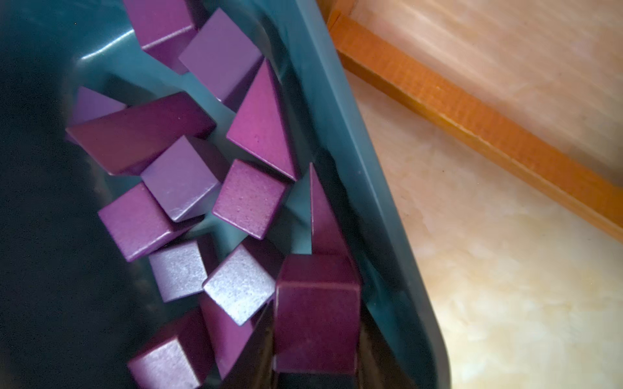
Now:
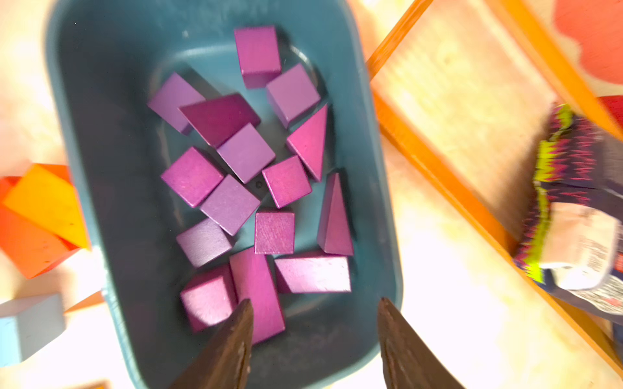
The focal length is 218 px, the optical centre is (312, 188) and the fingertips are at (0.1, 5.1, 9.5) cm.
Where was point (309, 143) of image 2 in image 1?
[259, 130]
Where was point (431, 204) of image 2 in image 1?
[493, 186]
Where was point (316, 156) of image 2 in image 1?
[276, 146]
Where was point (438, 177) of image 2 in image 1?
[495, 141]
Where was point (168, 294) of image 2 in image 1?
[120, 362]
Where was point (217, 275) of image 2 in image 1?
[170, 336]
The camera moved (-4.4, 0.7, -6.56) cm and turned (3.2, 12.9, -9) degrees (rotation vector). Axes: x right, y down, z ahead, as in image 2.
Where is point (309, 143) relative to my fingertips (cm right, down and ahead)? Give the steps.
Same point in image 1: (259, 130)
Lens distortion: small
Without the rotation = (259, 130) rotated by (-3.2, -12.9, 9) degrees = (214, 127)
Shift in x = 214 − 309 = -95 px
Pixels from centre = 214 − 312 = -98 px
Depth = (focal length × move right − pixels from centre × move ahead) ÷ shift = (218 × (-4.4) − (-98) × (-6.56)) ÷ (-95) = (-959.2 − 642.88) ÷ (-95) = -1602.08 ÷ (-95) = 16.9 cm
Right of the camera ≈ -0.3 cm
Down from the camera ≈ -3.2 cm
Offset = (right, down, depth) − fingertips = (-0.3, -3.2, 16.9) − (0.1, 5.1, 9.5) = (-0.4, -8.3, 7.4) cm
If I closed now, would that point be between the fingertips? no
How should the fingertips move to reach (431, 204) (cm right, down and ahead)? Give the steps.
Same point in image 1: (493, 186)
Lens distortion: small, but non-square pixels can throw off triangulation
Estimated depth ≈ 22.4 cm
Right of the camera = (x − centre x) × depth ÷ focal length = (431 − 312) × 22.4 ÷ 218 = 12.2 cm
Down from the camera = (y − centre y) × depth ÷ focal length = (204 − 188) × 22.4 ÷ 218 = 1.6 cm
Offset = (right, down, depth) − fingertips = (12.2, 1.6, 22.4) − (0.1, 5.1, 9.5) = (12.1, -3.5, 12.9) cm
If I closed now, would that point be between the fingertips? no
